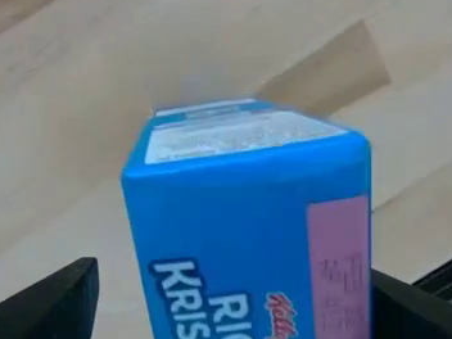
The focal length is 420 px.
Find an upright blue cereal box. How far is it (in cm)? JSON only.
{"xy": [251, 249], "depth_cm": 7.7}
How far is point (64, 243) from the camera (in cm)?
20.5
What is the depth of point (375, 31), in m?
0.18
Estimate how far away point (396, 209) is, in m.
0.21
